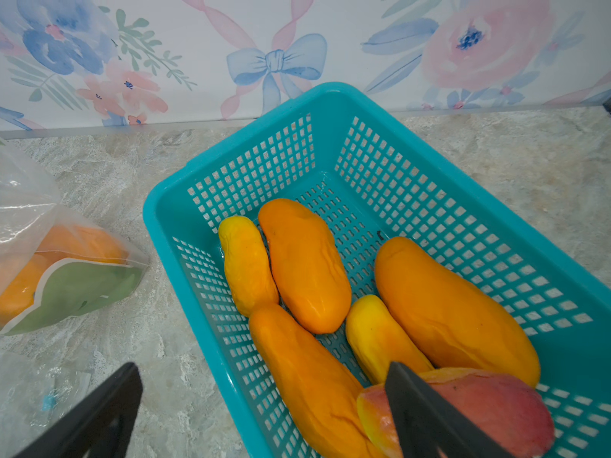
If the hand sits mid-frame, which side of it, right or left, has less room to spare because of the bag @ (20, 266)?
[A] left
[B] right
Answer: [A]
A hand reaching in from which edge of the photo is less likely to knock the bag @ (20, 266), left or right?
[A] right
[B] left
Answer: [A]
